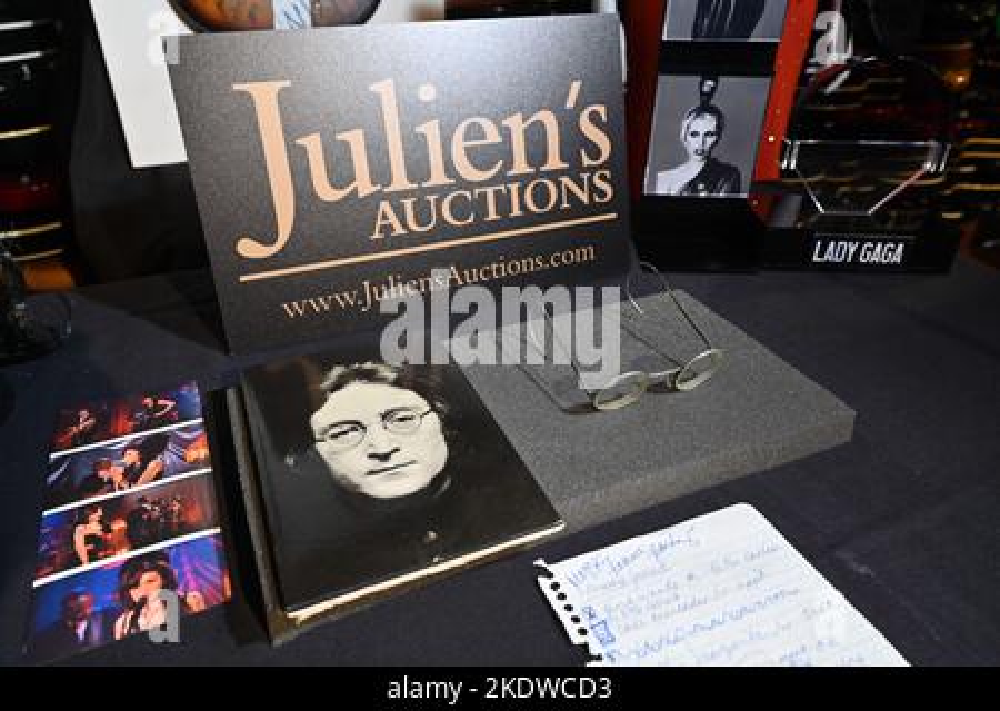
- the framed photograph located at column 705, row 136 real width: 12.2 centimeters
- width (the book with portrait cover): 22.3 centimeters
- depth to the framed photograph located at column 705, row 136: 106.6 centimeters
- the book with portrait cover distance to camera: 71.7 centimeters
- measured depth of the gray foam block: 78.5 centimeters
